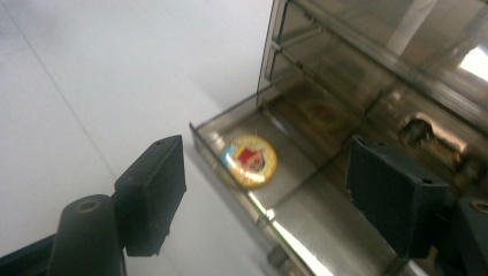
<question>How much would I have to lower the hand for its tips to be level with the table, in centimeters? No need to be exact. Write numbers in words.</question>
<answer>Seven centimetres</answer>
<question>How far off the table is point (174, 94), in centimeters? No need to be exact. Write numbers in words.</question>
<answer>Zero centimetres</answer>
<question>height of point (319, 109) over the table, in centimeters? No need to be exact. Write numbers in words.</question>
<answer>Five centimetres</answer>
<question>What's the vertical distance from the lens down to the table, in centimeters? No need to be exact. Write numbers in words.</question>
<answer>Seventeen centimetres</answer>
